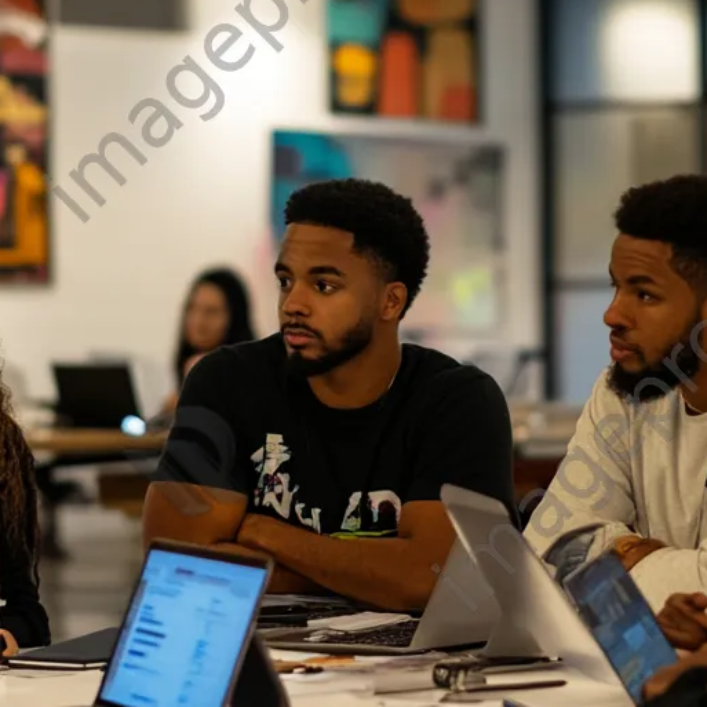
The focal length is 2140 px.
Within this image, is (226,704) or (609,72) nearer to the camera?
(226,704)

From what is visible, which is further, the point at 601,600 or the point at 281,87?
the point at 281,87

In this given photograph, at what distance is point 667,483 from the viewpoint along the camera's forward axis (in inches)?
133

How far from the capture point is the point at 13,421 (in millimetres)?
3492

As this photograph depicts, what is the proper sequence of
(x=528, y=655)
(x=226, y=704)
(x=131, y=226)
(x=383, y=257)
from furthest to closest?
(x=131, y=226) > (x=383, y=257) > (x=528, y=655) > (x=226, y=704)

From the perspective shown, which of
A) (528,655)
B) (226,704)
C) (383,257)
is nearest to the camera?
(226,704)

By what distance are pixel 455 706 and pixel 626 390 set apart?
918 millimetres

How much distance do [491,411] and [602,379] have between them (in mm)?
196

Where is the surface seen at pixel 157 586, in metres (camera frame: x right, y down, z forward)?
(-0.24, 0.28, 2.58)

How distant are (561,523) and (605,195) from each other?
10.3 meters

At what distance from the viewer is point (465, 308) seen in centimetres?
1342

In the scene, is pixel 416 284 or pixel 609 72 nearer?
pixel 416 284

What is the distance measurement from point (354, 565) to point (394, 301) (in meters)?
0.56

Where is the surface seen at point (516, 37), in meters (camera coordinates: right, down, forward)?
(1.04, -2.02, 13.73)

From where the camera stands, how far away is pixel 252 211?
487 inches

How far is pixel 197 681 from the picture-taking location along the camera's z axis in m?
2.43

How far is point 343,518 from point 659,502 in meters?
0.51

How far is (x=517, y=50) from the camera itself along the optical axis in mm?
13745

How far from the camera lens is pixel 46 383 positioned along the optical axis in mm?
11473

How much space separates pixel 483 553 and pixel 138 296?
9.16m

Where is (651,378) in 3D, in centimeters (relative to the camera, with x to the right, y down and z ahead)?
(47, 4, 339)

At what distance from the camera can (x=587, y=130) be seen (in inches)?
539

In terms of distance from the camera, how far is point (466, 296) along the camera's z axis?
13429mm
